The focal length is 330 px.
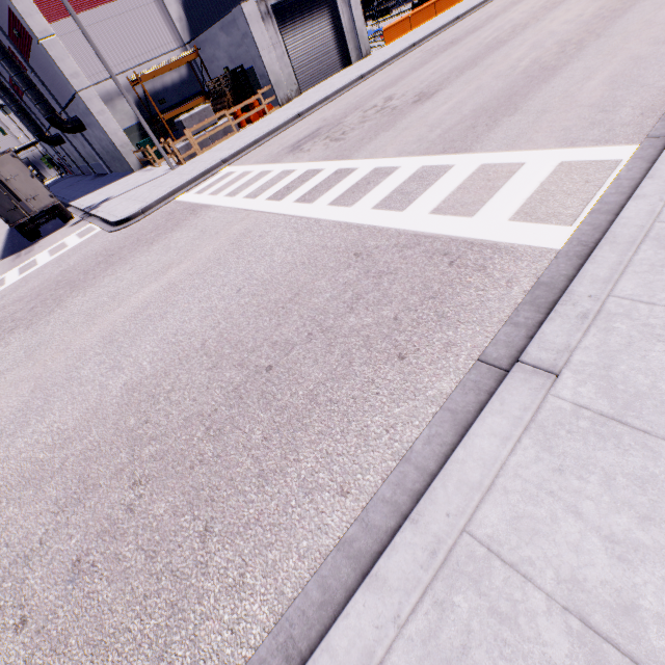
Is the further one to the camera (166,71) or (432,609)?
(166,71)

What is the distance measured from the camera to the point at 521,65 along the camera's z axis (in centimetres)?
1027

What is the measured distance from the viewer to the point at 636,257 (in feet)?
11.1

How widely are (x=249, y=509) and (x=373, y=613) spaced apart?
1527mm

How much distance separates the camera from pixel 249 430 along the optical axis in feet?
12.8

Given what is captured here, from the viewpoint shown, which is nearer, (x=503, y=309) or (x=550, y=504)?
(x=550, y=504)

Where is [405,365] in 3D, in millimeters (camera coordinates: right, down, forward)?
(833, 372, 3783)

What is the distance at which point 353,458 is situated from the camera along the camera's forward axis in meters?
3.21

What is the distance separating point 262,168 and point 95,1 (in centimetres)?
1896

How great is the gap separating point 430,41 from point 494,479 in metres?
26.4

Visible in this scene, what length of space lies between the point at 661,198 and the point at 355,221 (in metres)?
4.47

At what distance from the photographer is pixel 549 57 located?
9.88 metres

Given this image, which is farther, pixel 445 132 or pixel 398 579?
pixel 445 132

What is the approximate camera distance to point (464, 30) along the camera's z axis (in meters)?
18.6

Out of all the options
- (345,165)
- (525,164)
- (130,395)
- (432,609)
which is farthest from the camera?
(345,165)

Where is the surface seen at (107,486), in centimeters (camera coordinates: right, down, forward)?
(-275, 188, 406)

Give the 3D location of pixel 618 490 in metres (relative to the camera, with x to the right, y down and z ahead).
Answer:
(1.85, 1.02, 2.15)

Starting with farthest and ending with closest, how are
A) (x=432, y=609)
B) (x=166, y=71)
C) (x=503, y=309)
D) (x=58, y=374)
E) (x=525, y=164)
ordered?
(x=166, y=71) > (x=58, y=374) > (x=525, y=164) > (x=503, y=309) > (x=432, y=609)

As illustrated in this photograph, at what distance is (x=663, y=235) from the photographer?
346 centimetres

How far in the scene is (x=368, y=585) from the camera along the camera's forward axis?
88.0 inches

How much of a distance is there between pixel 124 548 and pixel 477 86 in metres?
13.7

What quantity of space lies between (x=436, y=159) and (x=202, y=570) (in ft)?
27.4

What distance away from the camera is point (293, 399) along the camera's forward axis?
4.00 meters
